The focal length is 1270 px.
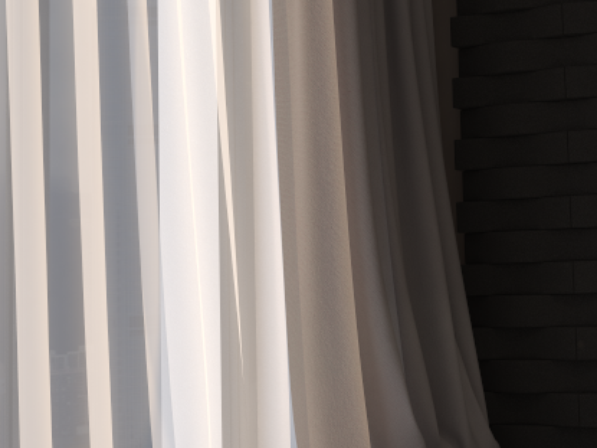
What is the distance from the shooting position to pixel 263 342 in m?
3.24

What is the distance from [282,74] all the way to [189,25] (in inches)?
15.2

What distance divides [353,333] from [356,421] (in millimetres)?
227

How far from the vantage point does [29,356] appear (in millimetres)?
2365

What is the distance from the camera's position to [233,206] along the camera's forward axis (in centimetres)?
316

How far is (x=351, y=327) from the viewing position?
3384 mm

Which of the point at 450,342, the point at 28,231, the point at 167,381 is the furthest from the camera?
the point at 450,342

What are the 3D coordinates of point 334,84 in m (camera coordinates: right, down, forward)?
(0.09, -0.37, 3.40)

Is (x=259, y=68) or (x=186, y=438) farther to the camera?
(x=259, y=68)

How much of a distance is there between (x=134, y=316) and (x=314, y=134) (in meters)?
0.88

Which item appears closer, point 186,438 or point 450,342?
point 186,438

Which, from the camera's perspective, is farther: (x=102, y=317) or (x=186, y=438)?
(x=186, y=438)

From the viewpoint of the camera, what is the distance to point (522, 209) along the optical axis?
3.94 meters

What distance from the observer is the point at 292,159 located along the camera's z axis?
3318mm

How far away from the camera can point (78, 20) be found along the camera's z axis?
2504 mm

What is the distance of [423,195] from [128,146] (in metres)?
1.31

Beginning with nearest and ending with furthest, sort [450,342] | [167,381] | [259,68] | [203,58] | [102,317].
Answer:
[102,317] < [167,381] < [203,58] < [259,68] < [450,342]

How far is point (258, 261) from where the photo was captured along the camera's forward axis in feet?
10.5

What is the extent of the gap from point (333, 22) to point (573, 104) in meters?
0.88

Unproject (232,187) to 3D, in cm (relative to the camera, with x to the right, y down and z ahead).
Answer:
(-15, -9, 316)

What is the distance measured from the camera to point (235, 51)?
3147 mm

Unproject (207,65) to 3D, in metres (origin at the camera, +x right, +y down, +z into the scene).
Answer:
(-0.20, -0.36, 2.99)

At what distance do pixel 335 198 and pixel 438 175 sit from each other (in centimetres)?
68
